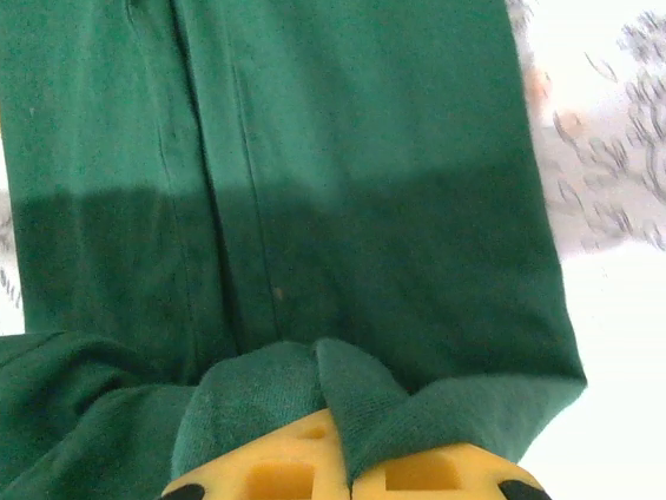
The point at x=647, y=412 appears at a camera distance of 15.9 centimeters.
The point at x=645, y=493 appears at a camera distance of 16.0 centimeters.
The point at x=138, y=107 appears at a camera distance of 21.4 centimeters.
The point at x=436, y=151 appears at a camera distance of 17.3 centimeters.
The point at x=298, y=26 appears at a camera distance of 18.7 centimeters.
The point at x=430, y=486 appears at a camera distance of 7.1 centimeters.
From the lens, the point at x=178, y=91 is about 20.7 centimeters away.
